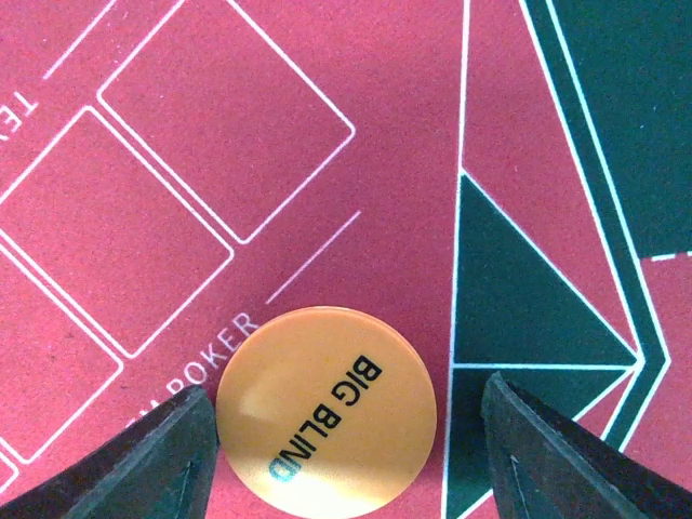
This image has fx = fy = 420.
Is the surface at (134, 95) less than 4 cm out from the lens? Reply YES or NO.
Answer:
NO
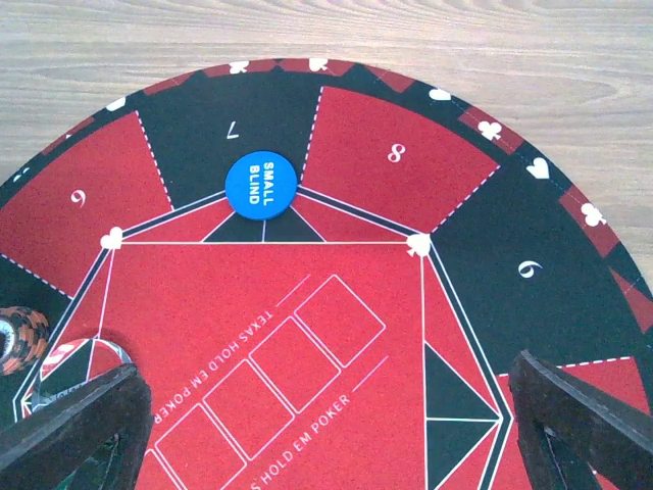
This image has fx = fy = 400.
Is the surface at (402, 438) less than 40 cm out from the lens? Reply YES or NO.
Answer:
YES
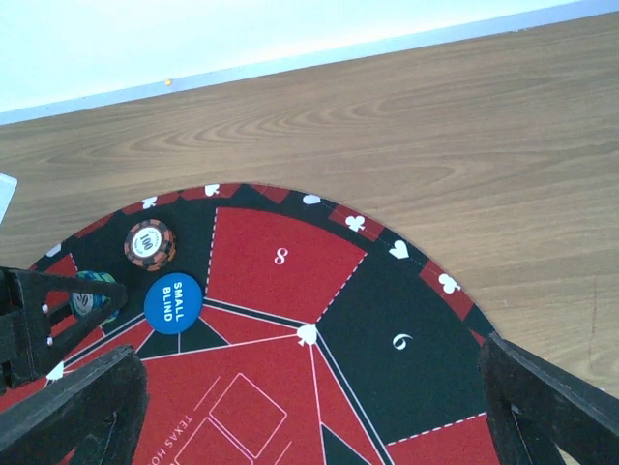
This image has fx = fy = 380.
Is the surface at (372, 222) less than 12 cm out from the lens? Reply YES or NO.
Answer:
NO
